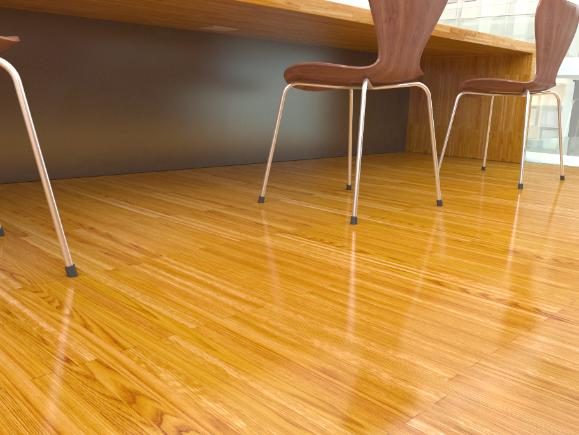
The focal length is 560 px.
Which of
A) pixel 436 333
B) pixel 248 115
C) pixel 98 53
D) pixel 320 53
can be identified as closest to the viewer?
pixel 436 333

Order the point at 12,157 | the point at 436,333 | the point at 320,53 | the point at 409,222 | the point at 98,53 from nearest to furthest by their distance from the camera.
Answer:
the point at 436,333, the point at 409,222, the point at 12,157, the point at 98,53, the point at 320,53

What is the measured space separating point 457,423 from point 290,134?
229 centimetres

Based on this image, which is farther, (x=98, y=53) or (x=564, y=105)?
(x=564, y=105)

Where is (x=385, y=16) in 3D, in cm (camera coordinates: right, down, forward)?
(24, -50, 141)

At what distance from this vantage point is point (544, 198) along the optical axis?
74.6 inches

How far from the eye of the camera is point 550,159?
297 cm

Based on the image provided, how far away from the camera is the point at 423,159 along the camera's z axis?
3.05m

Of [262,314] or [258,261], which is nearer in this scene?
[262,314]

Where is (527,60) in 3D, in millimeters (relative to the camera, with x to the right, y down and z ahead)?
(1214, -797, 2866)

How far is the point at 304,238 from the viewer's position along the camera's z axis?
1.28m

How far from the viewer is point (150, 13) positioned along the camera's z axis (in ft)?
5.99

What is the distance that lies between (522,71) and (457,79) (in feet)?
1.21

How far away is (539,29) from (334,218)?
1.16 meters

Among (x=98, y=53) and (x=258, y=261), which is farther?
(x=98, y=53)

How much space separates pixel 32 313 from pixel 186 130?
1.62 metres

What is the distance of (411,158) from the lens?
3068 millimetres

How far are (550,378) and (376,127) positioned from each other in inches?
105

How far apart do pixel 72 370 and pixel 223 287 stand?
33 centimetres

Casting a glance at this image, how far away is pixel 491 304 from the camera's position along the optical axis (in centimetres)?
89

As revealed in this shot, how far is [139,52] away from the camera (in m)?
2.14

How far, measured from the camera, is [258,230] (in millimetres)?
1339

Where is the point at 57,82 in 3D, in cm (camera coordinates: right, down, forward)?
(-80, -46, 195)
